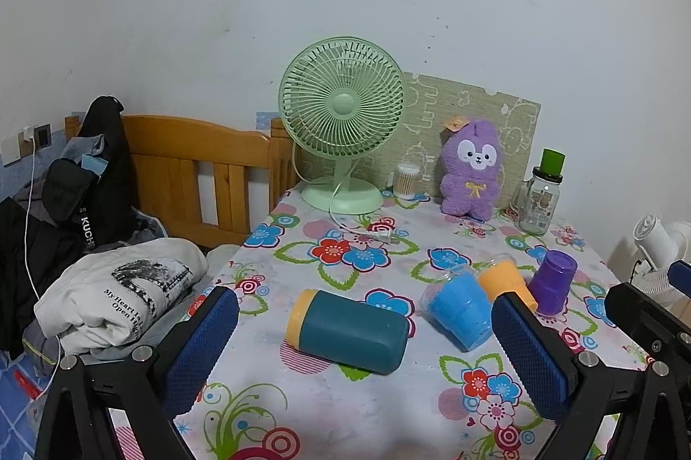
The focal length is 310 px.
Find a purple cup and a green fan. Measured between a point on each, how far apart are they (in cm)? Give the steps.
Purple cup: pixel (549, 286), depth ≈ 34.9 cm
Green fan: pixel (342, 91), depth ≈ 46.7 cm
Difference in the image plane ≈ 40.8 cm
Depth difference = 46.7 − 34.9 = 11.8 cm
Total distance = √(difference in the image plane² + depth difference²) = √(40.8² + 11.8²) = 42.5 cm
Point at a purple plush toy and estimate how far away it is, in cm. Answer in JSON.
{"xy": [472, 156], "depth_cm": 62.3}
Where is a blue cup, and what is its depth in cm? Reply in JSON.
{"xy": [458, 304], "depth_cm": 30.4}
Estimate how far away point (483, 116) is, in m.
0.667
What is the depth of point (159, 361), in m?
0.061
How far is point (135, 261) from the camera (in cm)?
47.0
